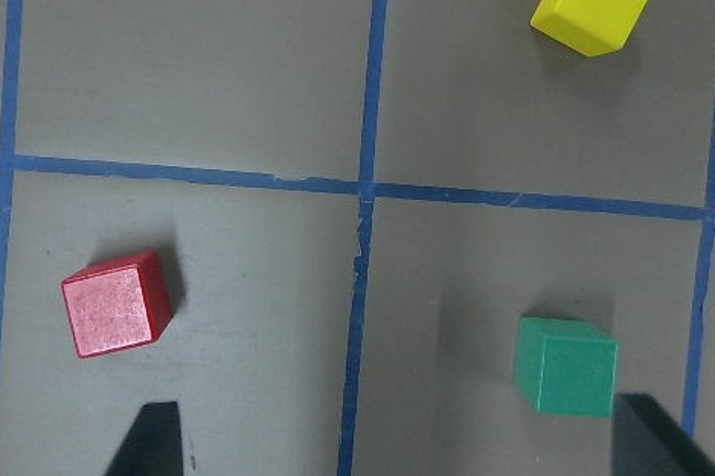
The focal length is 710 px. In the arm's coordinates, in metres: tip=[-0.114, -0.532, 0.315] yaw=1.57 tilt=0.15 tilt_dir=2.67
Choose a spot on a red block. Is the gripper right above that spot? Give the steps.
Red block: pixel (116, 301)
Spot straight below the gripper: (327, 251)
Error right in the image ≈ -0.130 m
Error up in the image ≈ -0.021 m
Image right, in the arm's axes = (cos(yaw), sin(yaw)) = (cos(1.57), sin(1.57)) = (0.001, 1.000)
Image up, in the arm's axes = (-sin(yaw), cos(yaw)) = (-1.000, 0.001)
Move = error right × image right + error up × image up = -0.130 × (0.001, 1.000) + (-0.021) × (-1.000, 0.001) = (0.021, -0.130) m
Target = tip + move = (-0.114, -0.532) + (0.021, -0.130) = (-0.093, -0.662) m
Length of the move = √(0.021² + (-0.130)²) = 0.132 m
Lined up (within 0.02 m)? 0.132 ≥ 0.02, so no
